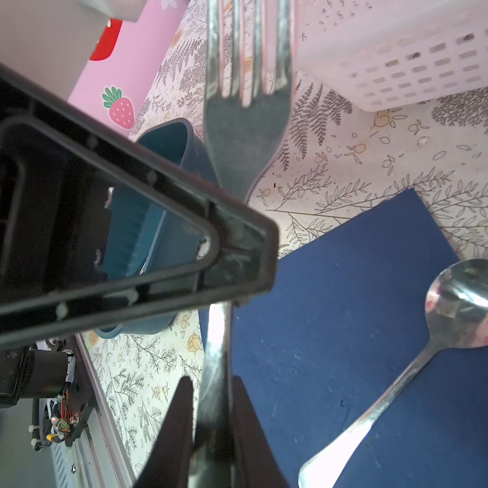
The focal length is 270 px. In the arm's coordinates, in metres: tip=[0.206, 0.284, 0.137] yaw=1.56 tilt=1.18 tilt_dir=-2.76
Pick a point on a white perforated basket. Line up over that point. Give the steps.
White perforated basket: pixel (393, 53)
Spot straight below the gripper: (342, 402)
Offset right in the image: about 0.095 m
Offset up in the image: about 0.154 m
Image right, in the arm's axes = (cos(yaw), sin(yaw)) = (cos(1.56), sin(1.56)) = (0.011, 1.000)
Image up, in the arm's axes = (-sin(yaw), cos(yaw)) = (-1.000, 0.011)
Move = offset right * image right + offset up * image up = 0.095 * (0.011, 1.000) + 0.154 * (-1.000, 0.011) = (-0.153, 0.097) m
New position = tip + move = (0.206, 0.284) + (-0.153, 0.097) = (0.053, 0.381) m
Length of the move = sqrt((-0.153)^2 + 0.097^2) = 0.181 m
Lined up to begin with (within 0.02 m)? 0.181 >= 0.02, so no
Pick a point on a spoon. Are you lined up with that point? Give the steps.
Spoon: pixel (474, 293)
Spot straight below the gripper: (342, 402)
Offset right in the image: about 0.083 m
Offset up in the image: about 0.041 m
Image right, in the arm's axes = (cos(yaw), sin(yaw)) = (cos(1.56), sin(1.56)) = (0.011, 1.000)
Image up, in the arm's axes = (-sin(yaw), cos(yaw)) = (-1.000, 0.011)
Move = offset right * image right + offset up * image up = 0.083 * (0.011, 1.000) + 0.041 * (-1.000, 0.011) = (-0.040, 0.083) m
New position = tip + move = (0.206, 0.284) + (-0.040, 0.083) = (0.166, 0.367) m
Length of the move = sqrt((-0.040)^2 + 0.083^2) = 0.092 m
Lined up (within 0.02 m)? 0.092 >= 0.02, so no
